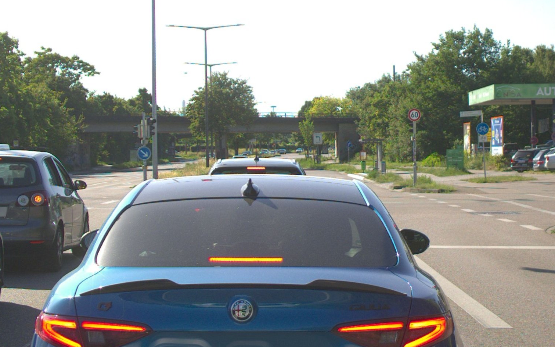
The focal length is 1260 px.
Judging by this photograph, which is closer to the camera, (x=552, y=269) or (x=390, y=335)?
(x=390, y=335)

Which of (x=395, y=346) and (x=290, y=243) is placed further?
(x=290, y=243)

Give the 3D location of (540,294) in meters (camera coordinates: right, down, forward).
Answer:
(2.99, 1.36, 14.25)

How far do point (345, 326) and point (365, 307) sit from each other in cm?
10

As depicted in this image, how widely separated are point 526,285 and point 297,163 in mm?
3204

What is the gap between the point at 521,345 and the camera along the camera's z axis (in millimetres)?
10219

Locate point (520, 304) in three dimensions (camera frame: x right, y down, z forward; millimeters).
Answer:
(2542, 1366, 13137)

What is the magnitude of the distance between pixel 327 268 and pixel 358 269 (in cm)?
14

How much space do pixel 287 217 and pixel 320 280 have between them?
1.75 feet

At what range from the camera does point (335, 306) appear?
15.0 feet

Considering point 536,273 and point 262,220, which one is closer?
point 262,220

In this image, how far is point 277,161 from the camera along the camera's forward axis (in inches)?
626

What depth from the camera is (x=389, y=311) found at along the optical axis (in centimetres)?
464

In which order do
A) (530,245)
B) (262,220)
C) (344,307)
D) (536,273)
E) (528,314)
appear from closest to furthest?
1. (344,307)
2. (262,220)
3. (528,314)
4. (536,273)
5. (530,245)

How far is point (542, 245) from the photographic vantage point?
2155 cm

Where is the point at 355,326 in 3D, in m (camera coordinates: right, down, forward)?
(0.28, 0.56, 4.60)

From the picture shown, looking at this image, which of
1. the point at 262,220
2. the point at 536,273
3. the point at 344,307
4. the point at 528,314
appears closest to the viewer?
the point at 344,307

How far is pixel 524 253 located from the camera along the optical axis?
1994cm

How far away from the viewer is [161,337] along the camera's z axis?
457cm

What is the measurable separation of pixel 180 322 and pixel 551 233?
2068 centimetres

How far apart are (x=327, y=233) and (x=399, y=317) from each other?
1.73 feet

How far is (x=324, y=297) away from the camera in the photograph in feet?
15.1

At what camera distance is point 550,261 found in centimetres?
1858
